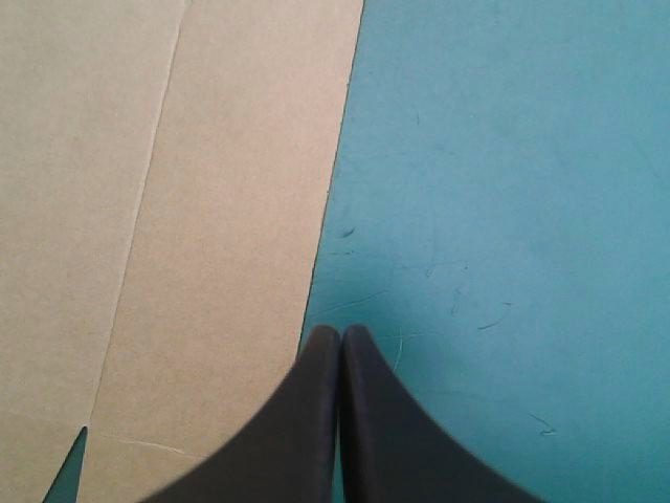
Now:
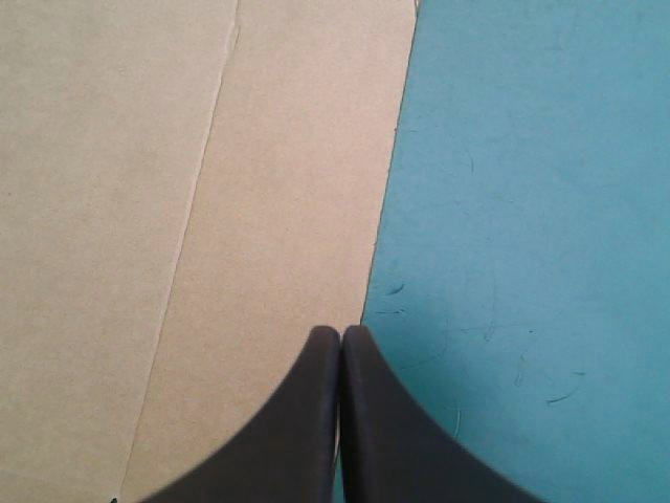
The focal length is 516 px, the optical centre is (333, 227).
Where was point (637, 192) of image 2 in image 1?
[561, 144]
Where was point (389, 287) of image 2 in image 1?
[341, 231]
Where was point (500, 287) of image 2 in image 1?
[440, 230]
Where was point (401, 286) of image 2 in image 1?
[351, 230]
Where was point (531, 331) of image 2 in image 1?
[466, 268]
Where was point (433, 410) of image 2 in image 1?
[379, 339]
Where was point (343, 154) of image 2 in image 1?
[299, 107]
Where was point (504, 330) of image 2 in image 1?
[442, 268]
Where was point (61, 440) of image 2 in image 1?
[29, 376]
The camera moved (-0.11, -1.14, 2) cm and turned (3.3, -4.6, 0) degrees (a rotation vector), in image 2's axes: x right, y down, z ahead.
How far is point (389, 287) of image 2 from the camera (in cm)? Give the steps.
Match in image 1: (341, 231)
Lens distortion: small
Without the rotation = (341, 231) rotated by (-3.3, 4.6, 0) degrees = (383, 261)
Parallax in y = 261 - 287 = -26 px
Pixels from centre = 261 - 227 = 34 px
Depth = (focal length * move down - pixels from centre * move ahead) / parallax = (516 * (-1.14) - 34 * 2) / (-26) = (-588.24 - 68) / (-26) = -656.24 / (-26) = 25.2 cm
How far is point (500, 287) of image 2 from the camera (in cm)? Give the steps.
Match in image 1: (440, 230)
Lens distortion: small
Without the rotation = (440, 230) rotated by (-3.3, 4.6, 0) degrees = (484, 260)
Parallax in y = 260 - 287 = -27 px
Pixels from centre = 260 - 227 = 33 px
Depth = (focal length * move down - pixels from centre * move ahead) / parallax = (516 * (-1.14) - 33 * 2) / (-27) = (-588.24 - 66) / (-27) = -654.24 / (-27) = 24.2 cm
